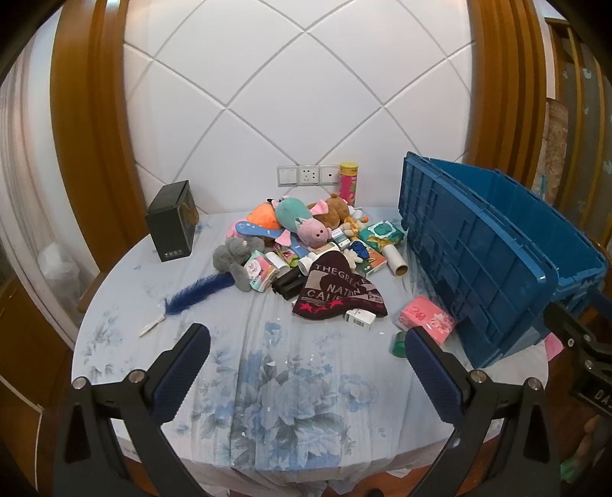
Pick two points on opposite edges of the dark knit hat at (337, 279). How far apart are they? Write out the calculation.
True span ≈ 15.5 cm
Edges: (336, 250), (340, 315)
Apparent span = √((340 - 336)² + (315 - 250)²) = 65 px
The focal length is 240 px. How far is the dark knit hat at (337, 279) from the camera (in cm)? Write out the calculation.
Depth = focal length · true span / apparent span = 240 · 15.5 / 65 = 57.2 cm
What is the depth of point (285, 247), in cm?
67.6
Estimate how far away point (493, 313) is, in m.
0.290
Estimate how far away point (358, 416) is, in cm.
33.6
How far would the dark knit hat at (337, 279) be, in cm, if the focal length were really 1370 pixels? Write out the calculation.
Depth = focal length · true span / apparent span = 1370 · 15.5 / 65 = 326.7 cm
